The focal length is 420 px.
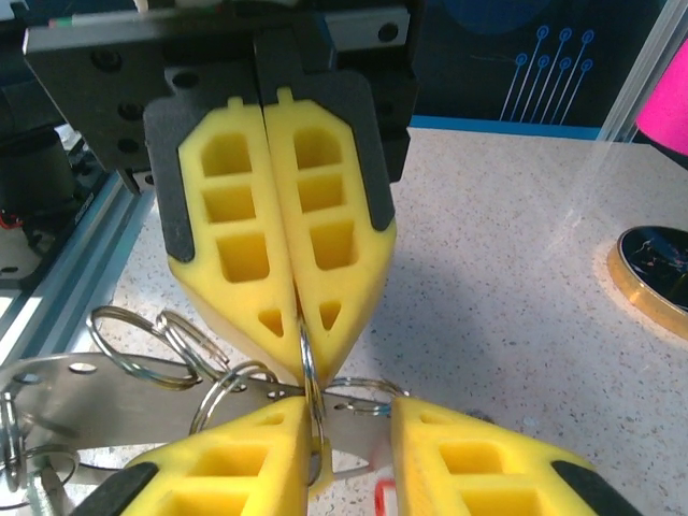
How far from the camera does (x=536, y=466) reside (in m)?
0.062

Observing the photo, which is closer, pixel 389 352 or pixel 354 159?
pixel 354 159

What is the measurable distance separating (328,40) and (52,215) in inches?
13.69

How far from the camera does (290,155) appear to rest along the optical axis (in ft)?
0.312

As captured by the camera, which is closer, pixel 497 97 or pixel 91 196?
pixel 91 196

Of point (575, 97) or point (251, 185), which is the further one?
point (575, 97)

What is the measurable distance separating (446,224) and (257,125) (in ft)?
1.161

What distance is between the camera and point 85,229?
0.363m

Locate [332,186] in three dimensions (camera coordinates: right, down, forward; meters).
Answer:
(-0.003, -0.017, 0.097)

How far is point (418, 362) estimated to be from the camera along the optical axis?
0.960 ft

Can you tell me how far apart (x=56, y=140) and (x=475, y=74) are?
0.566 metres

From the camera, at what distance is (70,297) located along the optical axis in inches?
12.34

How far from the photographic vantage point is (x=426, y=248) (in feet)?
1.289

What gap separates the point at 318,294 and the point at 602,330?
32.7 centimetres

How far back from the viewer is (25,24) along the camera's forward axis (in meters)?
0.280

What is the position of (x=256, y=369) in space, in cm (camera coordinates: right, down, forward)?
(-2.1, 2.5, 10.0)

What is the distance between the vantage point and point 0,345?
267mm

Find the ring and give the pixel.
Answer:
(305, 360)
